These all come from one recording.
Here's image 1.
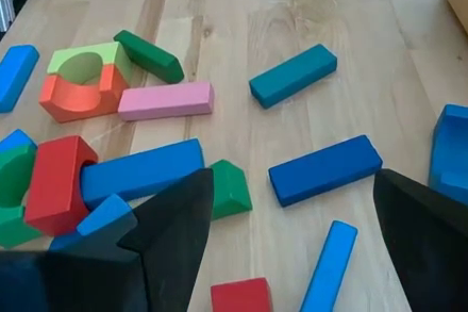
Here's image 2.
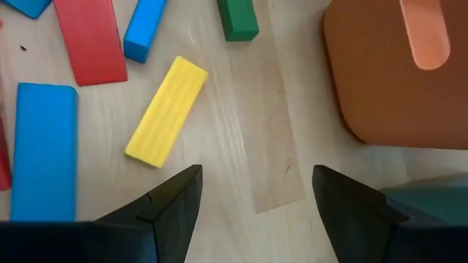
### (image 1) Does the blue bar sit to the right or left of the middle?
right

